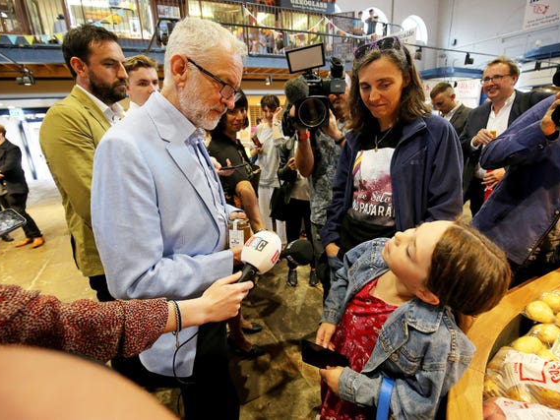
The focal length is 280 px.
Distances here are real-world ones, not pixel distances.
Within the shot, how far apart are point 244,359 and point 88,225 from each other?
1437mm

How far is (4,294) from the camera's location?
53cm

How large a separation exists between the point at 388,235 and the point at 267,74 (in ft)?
34.8

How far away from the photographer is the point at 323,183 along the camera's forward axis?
2.25m

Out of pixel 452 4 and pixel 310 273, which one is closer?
pixel 310 273

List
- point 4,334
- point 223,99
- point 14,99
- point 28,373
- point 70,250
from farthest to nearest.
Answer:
point 14,99 → point 70,250 → point 223,99 → point 4,334 → point 28,373

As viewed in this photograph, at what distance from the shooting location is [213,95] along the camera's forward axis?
39.4 inches

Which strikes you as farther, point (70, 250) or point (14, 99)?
point (14, 99)

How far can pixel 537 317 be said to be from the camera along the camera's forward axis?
116 centimetres

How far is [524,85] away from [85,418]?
16361mm

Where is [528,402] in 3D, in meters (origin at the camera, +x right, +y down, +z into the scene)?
(0.74, 0.58, 0.87)

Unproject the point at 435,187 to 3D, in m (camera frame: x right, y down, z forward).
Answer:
(0.70, -0.10, 1.30)

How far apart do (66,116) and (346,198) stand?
1.50 metres

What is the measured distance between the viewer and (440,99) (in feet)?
13.0

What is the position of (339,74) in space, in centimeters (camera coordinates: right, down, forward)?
(35, -82, 172)

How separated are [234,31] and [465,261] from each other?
11.0 m

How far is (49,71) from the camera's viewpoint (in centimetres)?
803

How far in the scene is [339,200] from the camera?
1645mm

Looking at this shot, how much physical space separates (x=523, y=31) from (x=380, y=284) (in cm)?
1660

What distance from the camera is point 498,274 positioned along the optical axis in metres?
0.82

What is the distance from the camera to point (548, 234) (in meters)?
1.41

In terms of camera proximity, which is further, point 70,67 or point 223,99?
point 70,67

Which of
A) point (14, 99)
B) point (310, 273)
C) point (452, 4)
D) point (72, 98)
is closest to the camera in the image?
point (72, 98)
